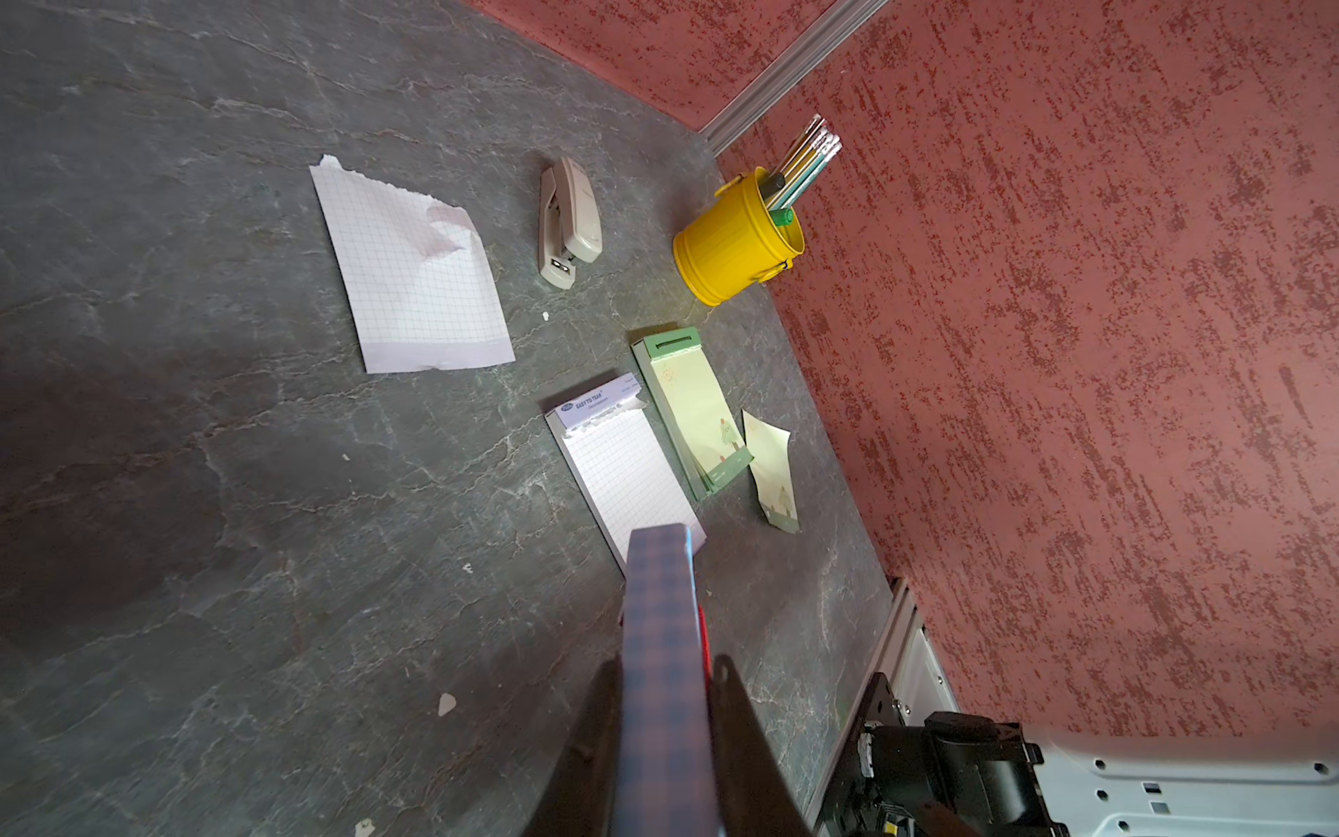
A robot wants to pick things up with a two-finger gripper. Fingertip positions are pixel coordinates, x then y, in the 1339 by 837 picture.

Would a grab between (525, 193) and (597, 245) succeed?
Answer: Yes

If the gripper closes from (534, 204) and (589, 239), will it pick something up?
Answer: Yes

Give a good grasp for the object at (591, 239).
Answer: [[536, 217], [590, 271]]

